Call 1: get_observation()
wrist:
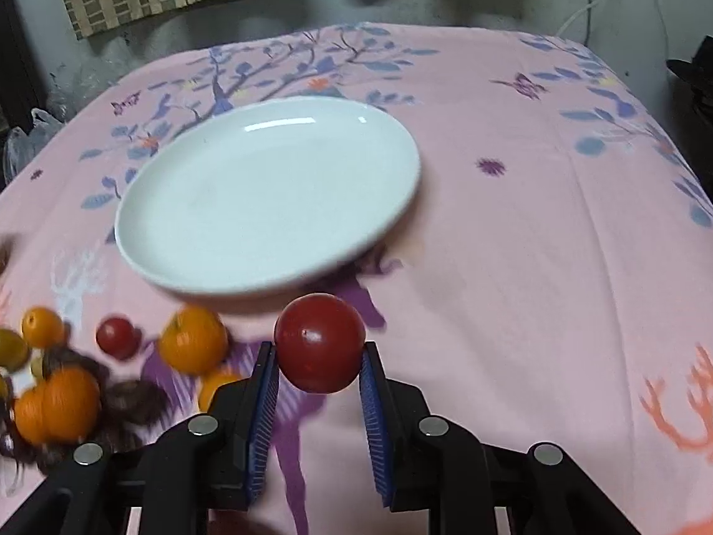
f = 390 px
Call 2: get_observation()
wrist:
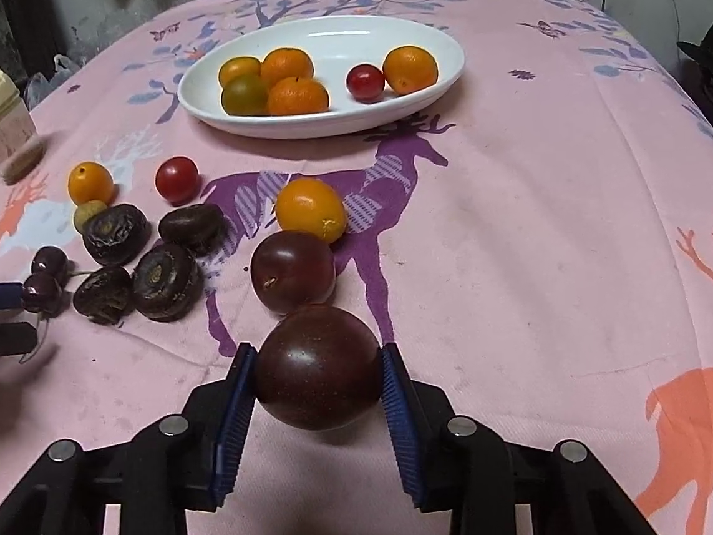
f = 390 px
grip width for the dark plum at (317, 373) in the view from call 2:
3.8 cm
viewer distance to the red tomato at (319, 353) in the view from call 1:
11.3 cm
